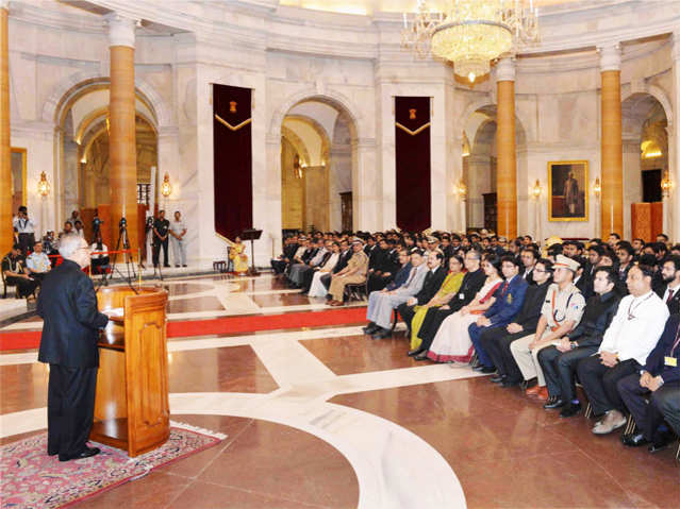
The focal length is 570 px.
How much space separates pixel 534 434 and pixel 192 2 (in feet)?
49.8

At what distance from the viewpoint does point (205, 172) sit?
53.9 feet

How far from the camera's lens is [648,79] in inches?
731

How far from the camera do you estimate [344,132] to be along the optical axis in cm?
2231

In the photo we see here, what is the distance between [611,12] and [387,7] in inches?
272

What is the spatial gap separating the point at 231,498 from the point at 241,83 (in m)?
15.3

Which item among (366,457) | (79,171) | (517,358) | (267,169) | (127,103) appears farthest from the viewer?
(79,171)

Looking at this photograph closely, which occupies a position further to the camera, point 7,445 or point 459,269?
point 459,269

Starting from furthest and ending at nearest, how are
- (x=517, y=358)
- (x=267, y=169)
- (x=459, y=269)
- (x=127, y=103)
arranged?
(x=267, y=169) > (x=127, y=103) > (x=459, y=269) > (x=517, y=358)

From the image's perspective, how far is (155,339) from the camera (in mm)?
3972

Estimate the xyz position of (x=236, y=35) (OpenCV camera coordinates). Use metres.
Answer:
(-3.02, -6.41, 16.53)

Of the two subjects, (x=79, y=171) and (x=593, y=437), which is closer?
(x=593, y=437)

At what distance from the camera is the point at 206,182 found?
16441mm

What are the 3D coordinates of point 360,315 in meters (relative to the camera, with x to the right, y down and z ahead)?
(0.34, 1.01, 9.42)

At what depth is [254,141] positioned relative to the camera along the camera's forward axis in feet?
56.7

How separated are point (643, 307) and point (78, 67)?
16.6 meters

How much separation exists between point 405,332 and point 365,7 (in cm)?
1443

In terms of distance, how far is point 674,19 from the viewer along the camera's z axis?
15788 mm

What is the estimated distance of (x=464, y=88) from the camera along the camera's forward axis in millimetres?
20027

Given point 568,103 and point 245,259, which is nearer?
point 245,259

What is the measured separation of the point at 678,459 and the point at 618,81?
16.2m

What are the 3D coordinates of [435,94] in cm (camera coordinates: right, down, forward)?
(319, -536, 1884)

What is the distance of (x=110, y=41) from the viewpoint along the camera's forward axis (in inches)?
562
